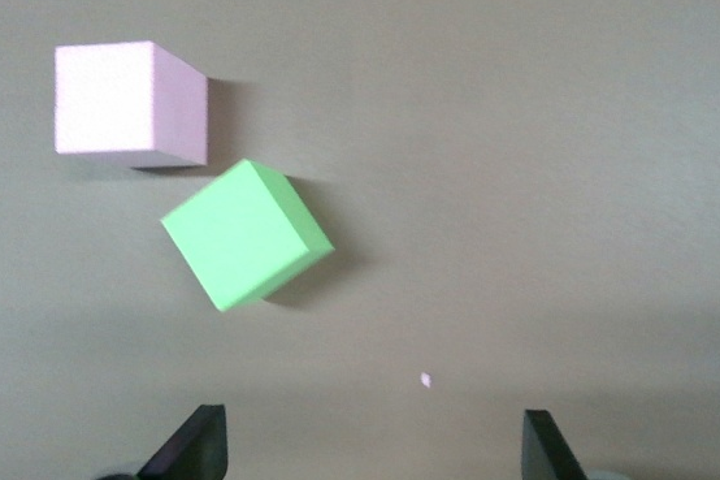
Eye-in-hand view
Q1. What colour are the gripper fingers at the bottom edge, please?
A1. Black or very dark grey

Q2. Work out how much the end effector should move sideways and vertically to point at the pale pink block at x=124, y=102. In cm, please.
A2. 14.6 cm to the left, 13.0 cm up

Q3. How big is the sideways gap from the hand to the tilted green block at x=248, y=234, and which way? In cm, please.
A3. 7.5 cm to the left

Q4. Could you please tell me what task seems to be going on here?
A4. Possibly picking up or arranging blocks

Q5. tcp to the pale pink block at x=124, y=102 along the approach axis, how far
In cm, please.
A5. ~12.3 cm

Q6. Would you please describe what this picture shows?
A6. A pale pink block and a tilted green block sit on a plain grey-brown surface, with a tiny pale scrap nearby and two dark gripper fingers at the bottom edge.

